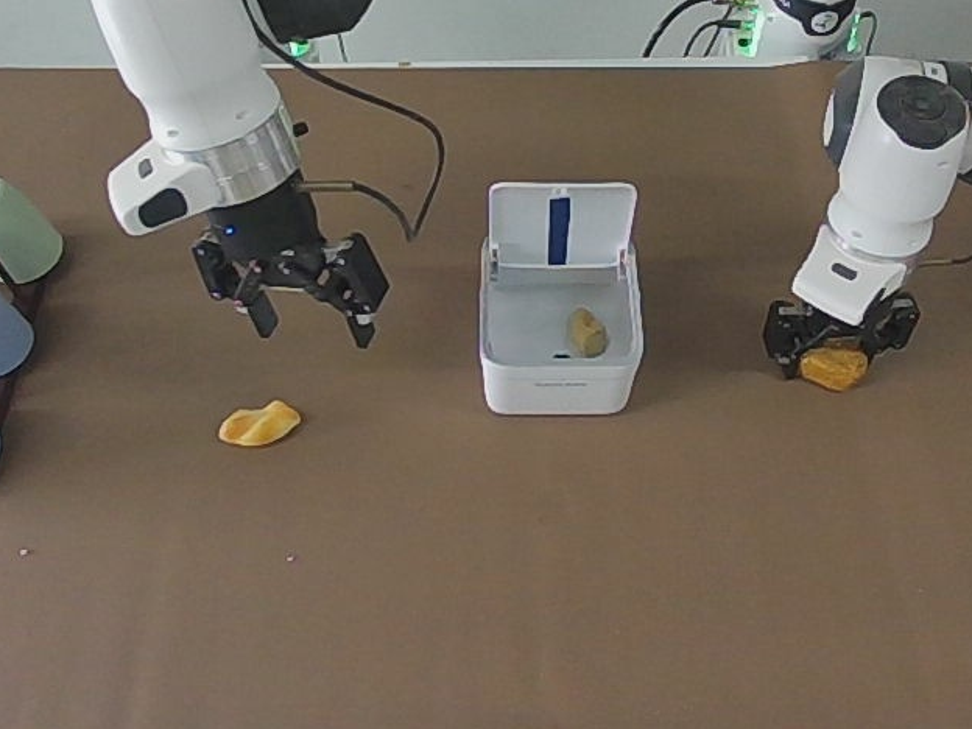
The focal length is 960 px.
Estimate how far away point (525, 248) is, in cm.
93.1
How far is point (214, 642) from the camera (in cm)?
82.4
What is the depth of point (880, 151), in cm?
74.4
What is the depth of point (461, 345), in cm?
100.0
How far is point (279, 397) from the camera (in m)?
0.96
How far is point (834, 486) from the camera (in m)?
0.92
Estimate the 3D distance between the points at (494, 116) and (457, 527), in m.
0.53
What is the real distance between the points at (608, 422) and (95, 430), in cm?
50.4
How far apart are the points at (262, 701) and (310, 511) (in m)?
0.17
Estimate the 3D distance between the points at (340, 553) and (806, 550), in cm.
42.7
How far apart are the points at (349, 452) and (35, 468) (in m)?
0.30
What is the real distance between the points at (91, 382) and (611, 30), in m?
1.37
